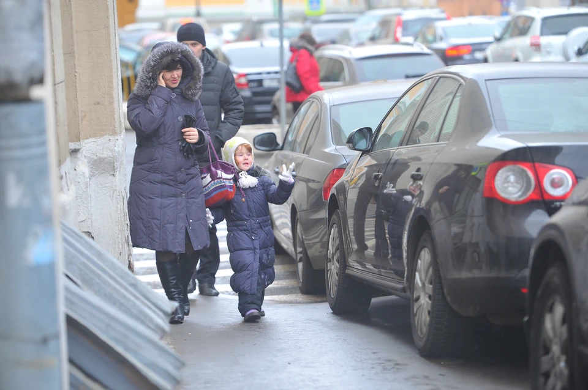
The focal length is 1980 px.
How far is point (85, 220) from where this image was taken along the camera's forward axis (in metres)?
14.2

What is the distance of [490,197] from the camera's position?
9.13m

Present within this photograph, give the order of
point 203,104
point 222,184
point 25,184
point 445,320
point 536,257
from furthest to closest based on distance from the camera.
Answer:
point 203,104 → point 222,184 → point 445,320 → point 536,257 → point 25,184

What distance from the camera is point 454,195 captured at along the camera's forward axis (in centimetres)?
970

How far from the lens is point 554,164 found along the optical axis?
29.4 ft

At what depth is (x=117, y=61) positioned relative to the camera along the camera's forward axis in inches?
603

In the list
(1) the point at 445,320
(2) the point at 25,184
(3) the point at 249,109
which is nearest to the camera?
(2) the point at 25,184

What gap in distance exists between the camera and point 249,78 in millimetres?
40844

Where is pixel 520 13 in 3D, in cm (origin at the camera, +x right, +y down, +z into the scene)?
(525, -420, 4584)

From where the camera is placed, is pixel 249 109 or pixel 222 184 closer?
pixel 222 184

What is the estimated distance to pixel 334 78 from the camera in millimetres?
30125

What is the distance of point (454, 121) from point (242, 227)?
11.9 feet

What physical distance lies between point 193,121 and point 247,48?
3007cm

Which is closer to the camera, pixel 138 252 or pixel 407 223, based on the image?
pixel 407 223

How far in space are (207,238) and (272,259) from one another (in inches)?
27.0

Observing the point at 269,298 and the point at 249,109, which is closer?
the point at 269,298

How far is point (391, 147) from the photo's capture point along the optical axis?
1299cm

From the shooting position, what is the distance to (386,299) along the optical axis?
16.2 metres

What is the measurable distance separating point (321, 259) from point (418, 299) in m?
5.05

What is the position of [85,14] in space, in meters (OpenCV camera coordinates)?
(-1.56, -1.35, 14.78)

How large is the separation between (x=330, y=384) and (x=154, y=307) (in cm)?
122

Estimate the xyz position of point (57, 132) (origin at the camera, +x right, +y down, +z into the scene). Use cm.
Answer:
(-142, -37, 1193)

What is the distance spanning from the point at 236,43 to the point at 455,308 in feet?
116
